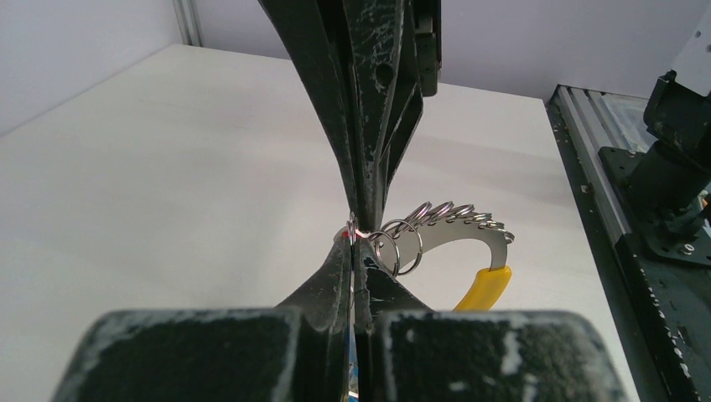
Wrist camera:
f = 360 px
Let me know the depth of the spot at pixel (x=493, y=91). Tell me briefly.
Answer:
633 millimeters.
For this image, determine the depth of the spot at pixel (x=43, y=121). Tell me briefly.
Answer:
Around 475 millimeters.
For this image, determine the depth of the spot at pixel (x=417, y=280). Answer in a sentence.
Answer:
I'd estimate 326 millimeters.
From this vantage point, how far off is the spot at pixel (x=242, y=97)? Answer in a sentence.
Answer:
It's 561 millimeters away.
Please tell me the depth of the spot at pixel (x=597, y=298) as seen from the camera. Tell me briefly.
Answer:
Roughly 323 millimeters.
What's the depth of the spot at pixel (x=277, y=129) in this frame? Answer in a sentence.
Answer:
Its depth is about 499 millimeters.
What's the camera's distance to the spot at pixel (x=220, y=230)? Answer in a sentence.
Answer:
That's 357 millimeters.
